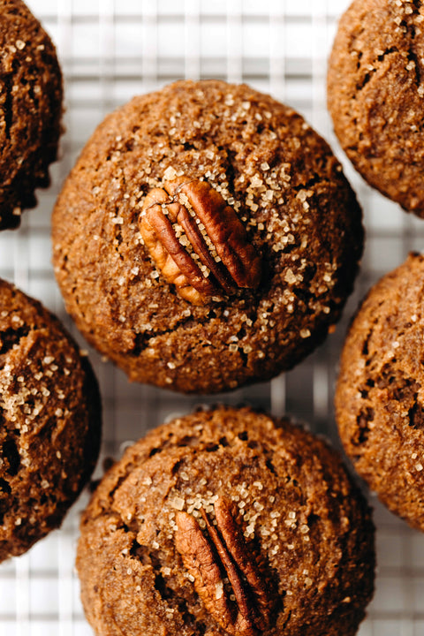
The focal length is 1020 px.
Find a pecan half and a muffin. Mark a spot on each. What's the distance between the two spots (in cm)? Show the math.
Pecan half: pixel (197, 240), depth ≈ 22.4 cm
Muffin: pixel (206, 237), depth ≈ 22.6 cm
Offset in the image plane ≈ 0.2 cm
Depth offset = 22.6 − 22.4 = 0.2 cm
Straight-line distance = √(offset in the image plane² + depth offset²) = √(0.2² + 0.2²) = 0.3 cm
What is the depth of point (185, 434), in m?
0.243
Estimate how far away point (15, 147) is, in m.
0.240
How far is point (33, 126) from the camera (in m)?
0.241
